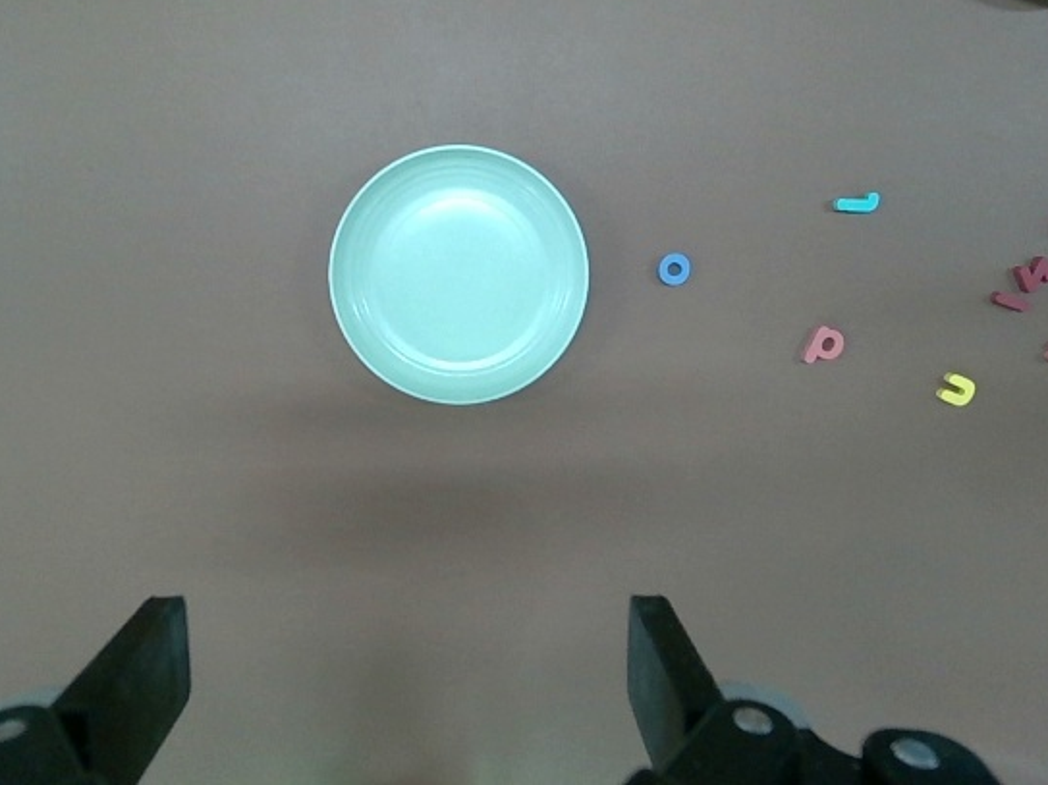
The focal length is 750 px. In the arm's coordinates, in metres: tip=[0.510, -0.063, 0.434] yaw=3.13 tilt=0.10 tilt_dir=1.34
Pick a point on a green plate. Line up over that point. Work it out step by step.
Green plate: pixel (458, 274)
Spot straight below the gripper: (455, 308)
Gap right in the picture: about 0.003 m
Gap up in the picture: about 0.027 m
Picture right, in the arm's axes = (cos(yaw), sin(yaw)) = (cos(3.13), sin(3.13)) = (-1.000, 0.012)
Picture up, in the arm's axes = (-sin(yaw), cos(yaw)) = (-0.012, -1.000)
Move = gap right * picture right + gap up * picture up = 0.003 * (-1.000, 0.012) + 0.027 * (-0.012, -1.000) = (-0.003, -0.027) m
Target = tip + move = (0.510, -0.063) + (-0.003, -0.027) = (0.507, -0.090) m
Distance to move = sqrt((-0.003)^2 + (-0.027)^2) = 0.027 m
Lined up to begin with (within 0.02 m)? 0.027 >= 0.02, so no
